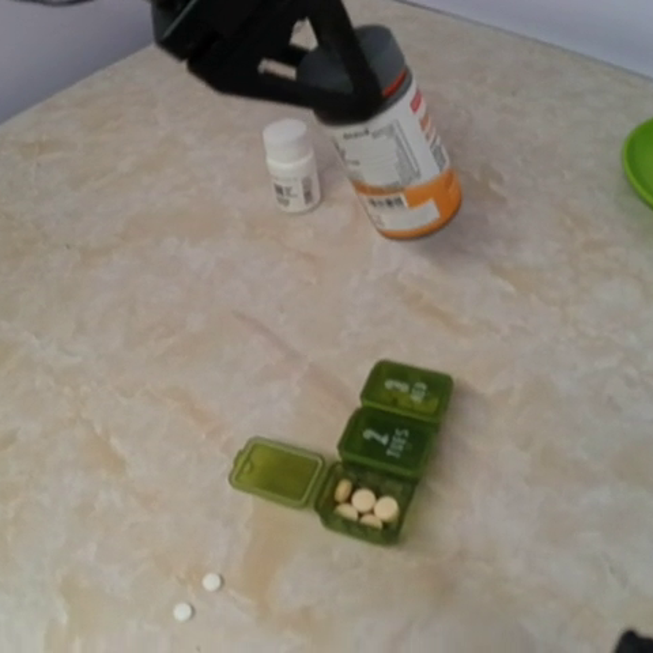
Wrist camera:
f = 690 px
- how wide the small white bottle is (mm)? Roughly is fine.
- It measures about 31 mm.
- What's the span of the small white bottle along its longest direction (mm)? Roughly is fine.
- Approximately 64 mm.
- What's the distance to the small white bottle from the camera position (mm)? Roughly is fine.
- About 444 mm.
